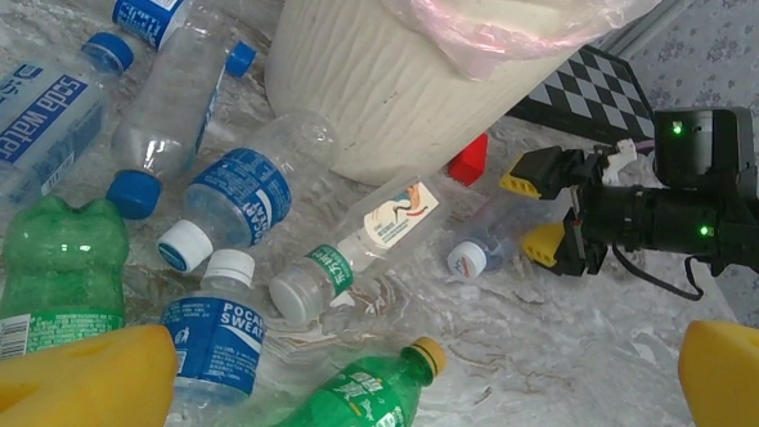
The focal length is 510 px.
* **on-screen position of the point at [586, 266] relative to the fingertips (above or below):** above
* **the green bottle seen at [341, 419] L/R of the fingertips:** left
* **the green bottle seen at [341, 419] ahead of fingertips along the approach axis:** 13.6 centimeters
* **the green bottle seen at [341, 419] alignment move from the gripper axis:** 4.9 centimeters left and 19.7 centimeters down
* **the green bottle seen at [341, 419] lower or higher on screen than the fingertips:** lower
